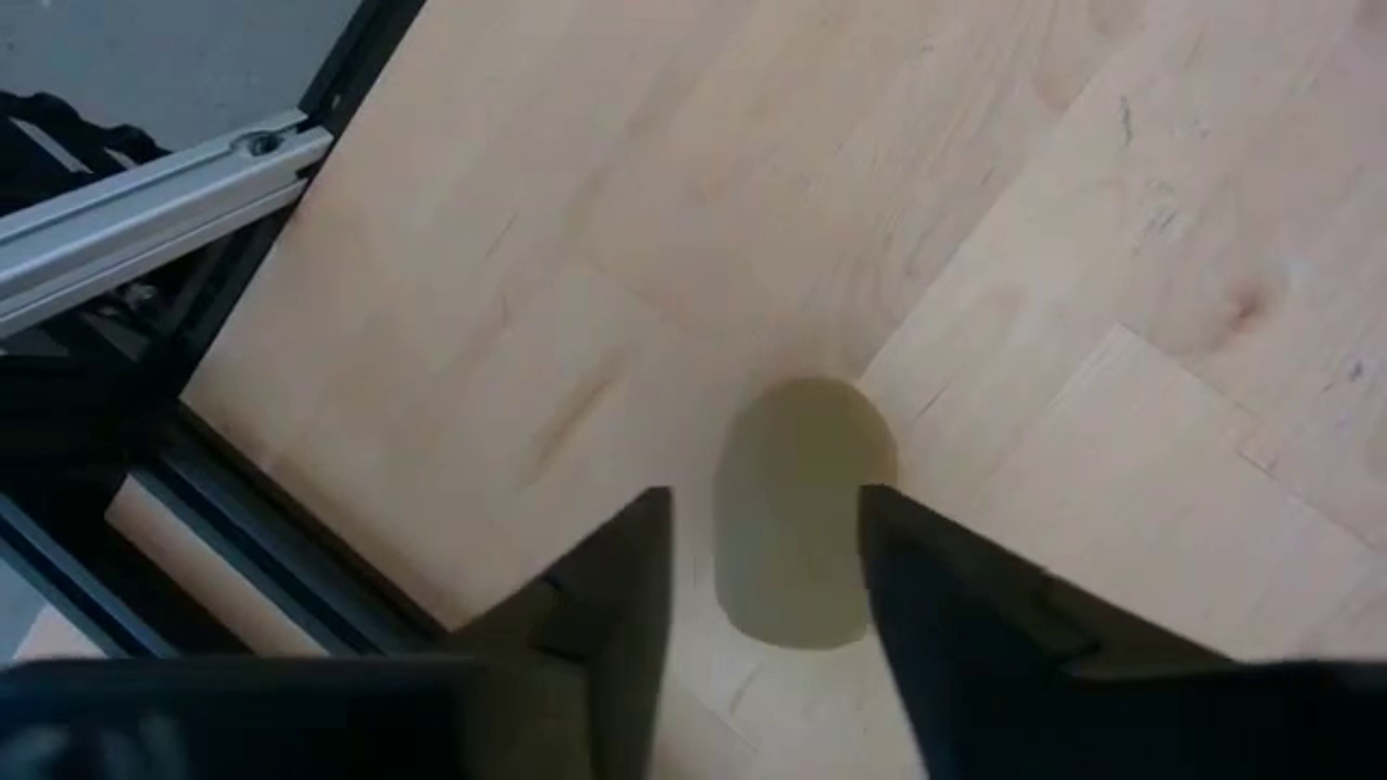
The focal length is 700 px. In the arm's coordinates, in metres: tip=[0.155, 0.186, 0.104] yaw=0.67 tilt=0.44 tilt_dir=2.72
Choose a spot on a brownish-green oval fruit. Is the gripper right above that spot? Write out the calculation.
Brownish-green oval fruit: pixel (802, 514)
Going straight down, the gripper lands at: (797, 471)
Gap right in the picture ≈ 0.002 m
Gap up in the picture ≈ -0.010 m
Picture right, in the arm's axes = (cos(yaw), sin(yaw)) = (cos(0.67), sin(0.67)) = (0.784, 0.621)
Picture up, in the arm's axes = (-sin(yaw), cos(yaw)) = (-0.621, 0.784)
Move = gap right × picture right + gap up × picture up = 0.002 × (0.784, 0.621) + (-0.010) × (-0.621, 0.784) = (0.008, -0.007) m
Target = tip + move = (0.155, 0.186) + (0.008, -0.007) = (0.163, 0.179) m
Length of the move = √(0.008² + (-0.007)²) = 0.011 m
Lined up (within 0.02 m)? 0.011 < 0.02, so yes
